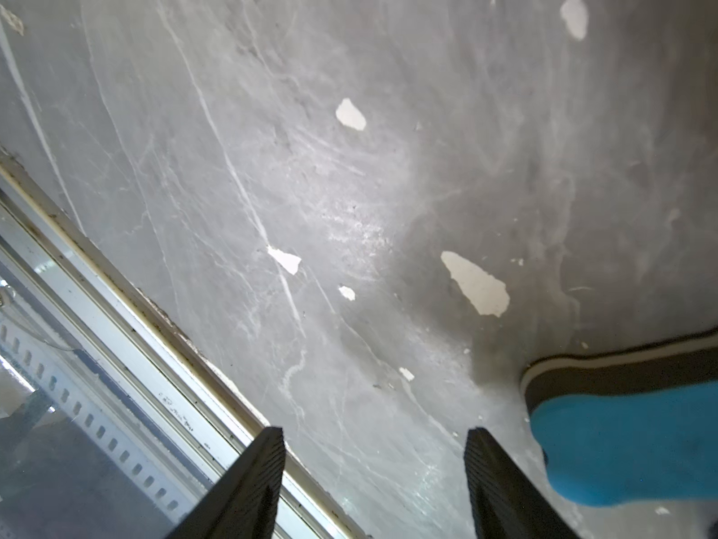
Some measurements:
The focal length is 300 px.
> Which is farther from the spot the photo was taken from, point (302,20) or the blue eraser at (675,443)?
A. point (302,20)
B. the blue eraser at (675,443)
A
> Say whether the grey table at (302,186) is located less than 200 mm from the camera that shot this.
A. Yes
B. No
A
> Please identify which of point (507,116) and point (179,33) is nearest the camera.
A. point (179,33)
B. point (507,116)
B
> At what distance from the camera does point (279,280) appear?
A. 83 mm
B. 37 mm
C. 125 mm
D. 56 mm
C
